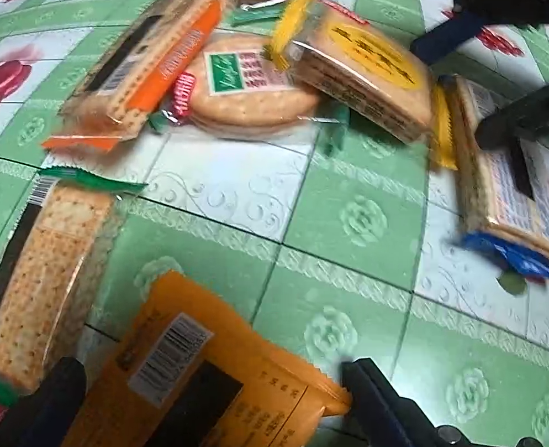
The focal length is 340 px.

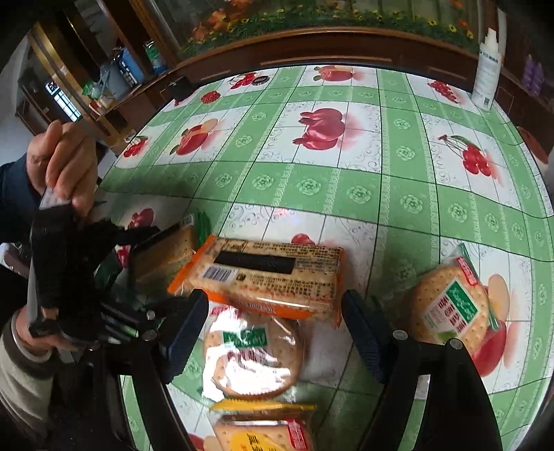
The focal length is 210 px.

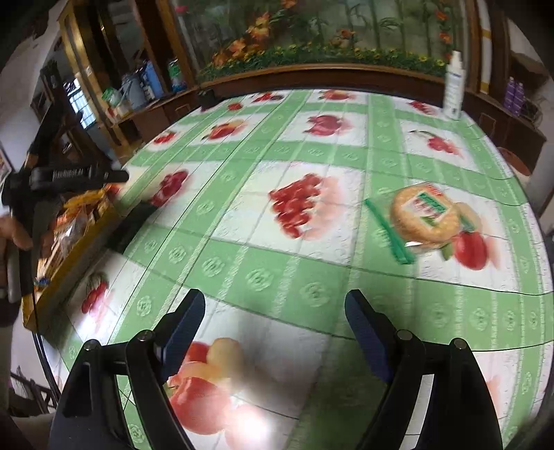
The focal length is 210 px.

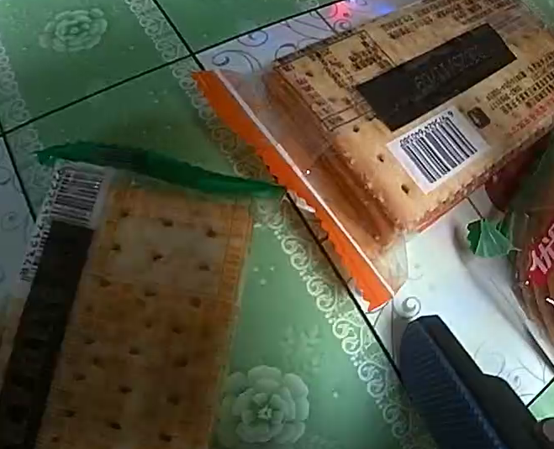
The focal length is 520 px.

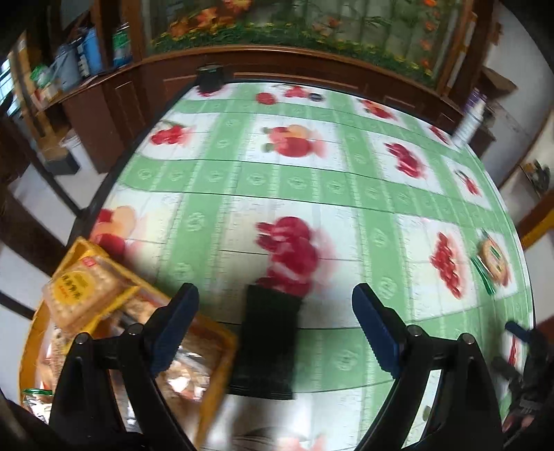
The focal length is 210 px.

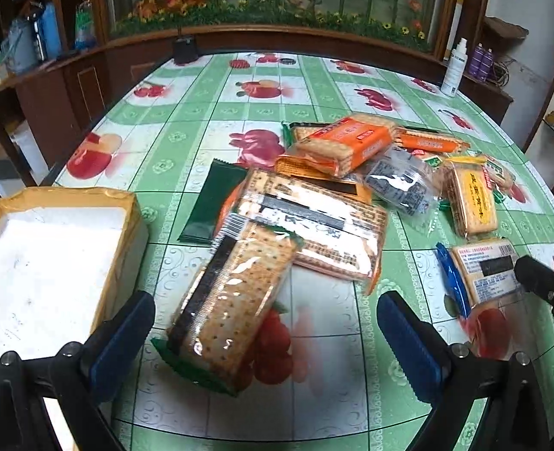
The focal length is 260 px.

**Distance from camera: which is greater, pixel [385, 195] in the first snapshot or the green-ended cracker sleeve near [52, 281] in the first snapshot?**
My answer is pixel [385, 195] in the first snapshot.

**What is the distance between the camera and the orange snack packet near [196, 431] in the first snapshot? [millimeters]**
It's 92mm away.

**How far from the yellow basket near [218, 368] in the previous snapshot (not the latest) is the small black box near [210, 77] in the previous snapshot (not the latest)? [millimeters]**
Just about 470mm.

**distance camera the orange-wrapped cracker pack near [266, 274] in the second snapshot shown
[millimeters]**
About 134mm.

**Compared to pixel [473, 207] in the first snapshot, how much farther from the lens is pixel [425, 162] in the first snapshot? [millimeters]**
That's about 24mm.

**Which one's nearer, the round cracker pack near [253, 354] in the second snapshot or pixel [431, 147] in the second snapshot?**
It's the round cracker pack near [253, 354] in the second snapshot.

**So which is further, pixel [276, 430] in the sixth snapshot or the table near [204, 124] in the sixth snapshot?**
The table near [204, 124] in the sixth snapshot, by depth.

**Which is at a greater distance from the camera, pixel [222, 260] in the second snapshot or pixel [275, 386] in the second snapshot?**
I think pixel [222, 260] in the second snapshot.

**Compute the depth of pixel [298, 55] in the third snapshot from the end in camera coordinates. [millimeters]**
That's 121mm.

